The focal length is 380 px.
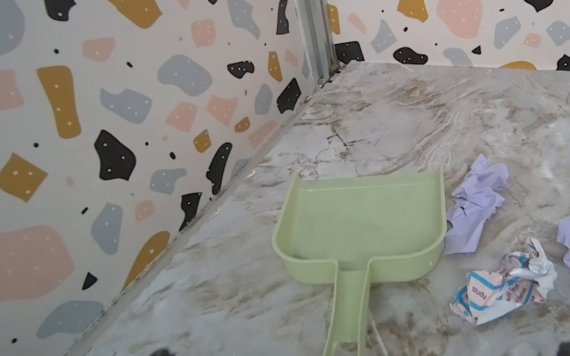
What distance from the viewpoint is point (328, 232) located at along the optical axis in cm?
29.4

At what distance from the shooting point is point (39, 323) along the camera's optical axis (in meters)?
0.330

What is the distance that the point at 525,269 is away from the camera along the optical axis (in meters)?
0.204

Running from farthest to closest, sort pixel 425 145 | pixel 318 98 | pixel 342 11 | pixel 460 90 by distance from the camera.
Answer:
pixel 342 11, pixel 318 98, pixel 460 90, pixel 425 145

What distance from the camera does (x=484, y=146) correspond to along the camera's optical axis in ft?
1.053

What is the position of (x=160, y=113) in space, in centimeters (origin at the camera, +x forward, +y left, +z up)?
(38.3, 11.0, 5.7)

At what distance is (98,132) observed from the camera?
13.48 inches

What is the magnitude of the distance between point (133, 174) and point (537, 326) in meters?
0.332

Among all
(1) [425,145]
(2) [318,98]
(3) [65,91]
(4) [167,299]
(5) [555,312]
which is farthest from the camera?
(2) [318,98]

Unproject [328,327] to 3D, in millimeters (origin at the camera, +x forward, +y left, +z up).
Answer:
(239, -28, -85)

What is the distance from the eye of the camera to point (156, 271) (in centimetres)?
34.3

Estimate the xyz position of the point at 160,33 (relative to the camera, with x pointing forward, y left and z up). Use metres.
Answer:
(0.371, 0.108, 0.123)

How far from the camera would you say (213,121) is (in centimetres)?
43.6

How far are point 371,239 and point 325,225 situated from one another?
39 mm

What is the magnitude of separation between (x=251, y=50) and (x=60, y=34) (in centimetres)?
20.1

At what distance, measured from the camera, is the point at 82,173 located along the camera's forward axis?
0.337m

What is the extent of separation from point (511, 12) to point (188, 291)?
438mm

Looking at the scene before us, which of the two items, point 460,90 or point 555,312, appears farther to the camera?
point 460,90

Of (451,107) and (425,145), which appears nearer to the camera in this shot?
(425,145)

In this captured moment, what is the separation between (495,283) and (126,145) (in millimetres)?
309

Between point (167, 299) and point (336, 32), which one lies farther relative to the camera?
point (336, 32)

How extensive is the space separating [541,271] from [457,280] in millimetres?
51

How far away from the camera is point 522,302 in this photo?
20.3 cm
